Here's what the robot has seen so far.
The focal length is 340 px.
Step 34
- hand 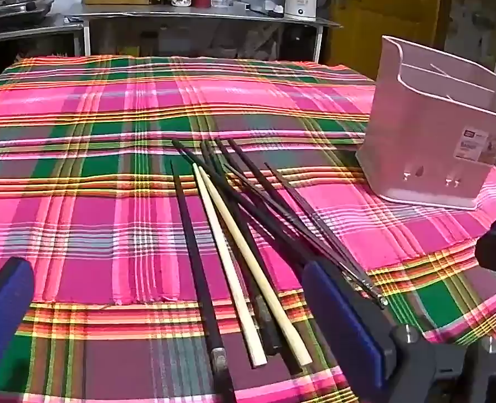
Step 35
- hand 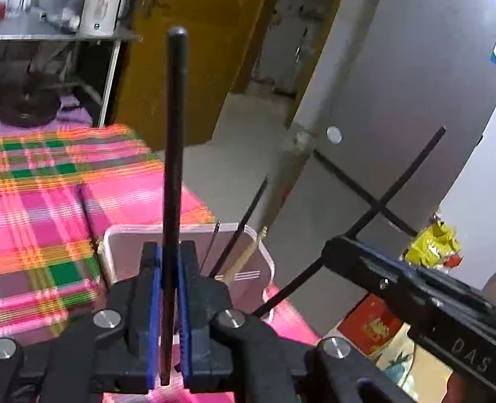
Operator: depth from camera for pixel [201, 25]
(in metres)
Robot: About 1.585 m
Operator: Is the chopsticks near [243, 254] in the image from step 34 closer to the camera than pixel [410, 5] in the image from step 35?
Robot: Yes
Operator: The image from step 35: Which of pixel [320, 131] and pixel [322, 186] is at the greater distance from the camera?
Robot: Pixel [320, 131]
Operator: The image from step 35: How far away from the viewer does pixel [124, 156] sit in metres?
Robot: About 0.593 m
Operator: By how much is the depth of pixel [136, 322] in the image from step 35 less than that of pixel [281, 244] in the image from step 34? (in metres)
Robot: 0.165 m
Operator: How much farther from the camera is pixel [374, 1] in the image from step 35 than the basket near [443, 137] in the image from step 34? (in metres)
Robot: 2.012 m
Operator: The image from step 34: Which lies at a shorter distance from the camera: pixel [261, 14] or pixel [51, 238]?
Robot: Pixel [51, 238]
